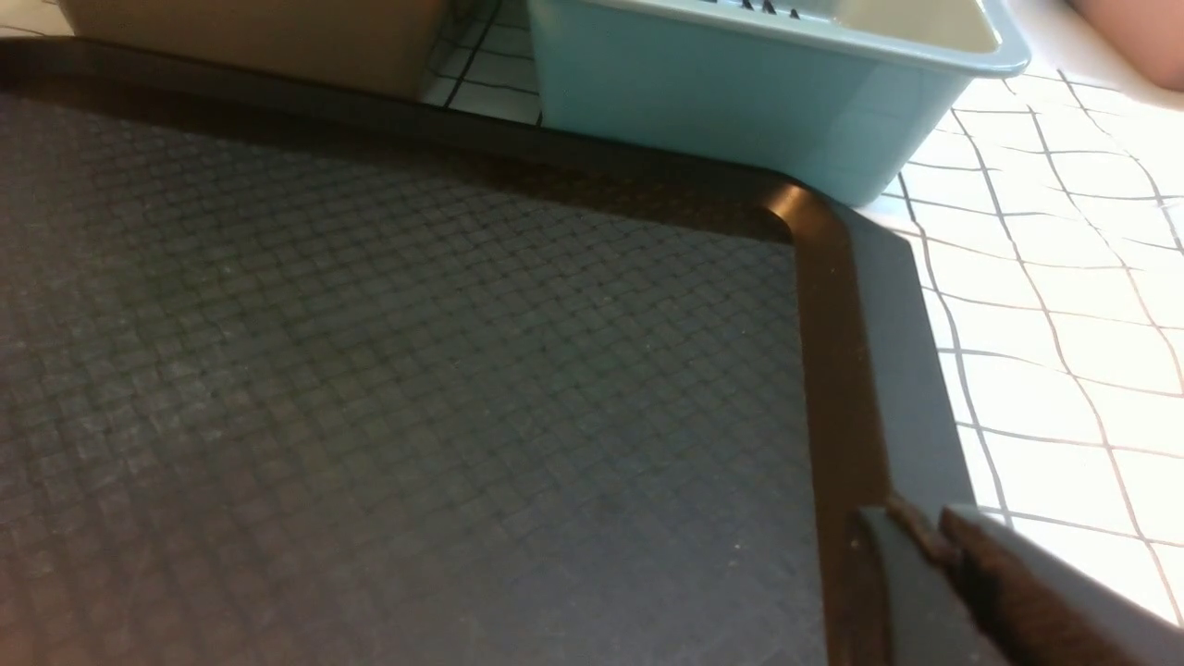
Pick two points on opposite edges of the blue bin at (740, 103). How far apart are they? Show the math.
True size ≈ 16.5 cm
Opposite edges: (542, 103), (953, 103)
Size in the image = 953 - 542 = 411 px
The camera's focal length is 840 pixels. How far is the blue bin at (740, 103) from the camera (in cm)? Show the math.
Depth = focal length × true size / size in the image = 840 × 16.5 / 411 = 33.7 cm
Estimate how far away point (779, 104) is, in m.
0.334
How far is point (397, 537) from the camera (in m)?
0.216
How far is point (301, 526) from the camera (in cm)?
21.4
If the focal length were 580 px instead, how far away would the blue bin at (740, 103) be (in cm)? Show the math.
Depth = focal length × true size / size in the image = 580 × 16.5 / 411 = 23.3 cm
